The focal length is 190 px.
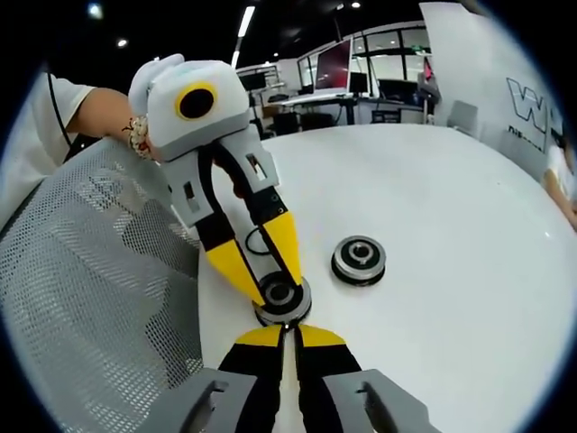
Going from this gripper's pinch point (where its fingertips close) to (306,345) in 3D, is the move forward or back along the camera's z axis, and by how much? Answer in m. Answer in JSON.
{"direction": "back", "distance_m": 0.044}

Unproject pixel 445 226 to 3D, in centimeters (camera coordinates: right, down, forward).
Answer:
(17.7, -0.5, 16.5)

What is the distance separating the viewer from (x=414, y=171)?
0.267m

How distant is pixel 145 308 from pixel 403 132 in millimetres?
731

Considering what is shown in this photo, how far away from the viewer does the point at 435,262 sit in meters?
0.136

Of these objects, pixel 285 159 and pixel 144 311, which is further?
pixel 285 159

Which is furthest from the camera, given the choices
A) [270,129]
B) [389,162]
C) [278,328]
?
[270,129]

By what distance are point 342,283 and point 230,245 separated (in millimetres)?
89

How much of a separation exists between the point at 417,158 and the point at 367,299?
346 millimetres

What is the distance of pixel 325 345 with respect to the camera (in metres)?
0.080

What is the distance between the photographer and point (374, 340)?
0.103 metres

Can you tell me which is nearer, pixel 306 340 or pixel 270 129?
pixel 306 340

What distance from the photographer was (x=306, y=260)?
0.544 feet

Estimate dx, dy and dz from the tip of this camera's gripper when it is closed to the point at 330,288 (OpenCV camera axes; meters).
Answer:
(0.027, -0.018, 0.016)

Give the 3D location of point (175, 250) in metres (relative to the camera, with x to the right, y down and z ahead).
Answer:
(-0.136, 0.022, 0.196)

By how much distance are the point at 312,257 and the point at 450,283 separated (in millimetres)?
130

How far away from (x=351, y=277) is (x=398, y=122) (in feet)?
7.577

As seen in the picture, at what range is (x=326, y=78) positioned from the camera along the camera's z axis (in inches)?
23.46

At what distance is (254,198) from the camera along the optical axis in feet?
0.413

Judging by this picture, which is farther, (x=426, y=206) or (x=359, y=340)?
(x=426, y=206)

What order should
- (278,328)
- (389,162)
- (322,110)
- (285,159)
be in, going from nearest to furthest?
(278,328) → (389,162) → (285,159) → (322,110)

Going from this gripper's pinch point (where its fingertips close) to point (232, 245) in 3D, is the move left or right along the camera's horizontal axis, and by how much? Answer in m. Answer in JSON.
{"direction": "left", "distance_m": 0.040}

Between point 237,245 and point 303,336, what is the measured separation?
0.068 metres

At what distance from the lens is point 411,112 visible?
1.545 meters

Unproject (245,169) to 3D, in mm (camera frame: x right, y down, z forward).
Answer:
(-32, -45, 130)

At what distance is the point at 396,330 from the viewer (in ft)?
0.342

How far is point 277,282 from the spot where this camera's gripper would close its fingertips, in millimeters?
29
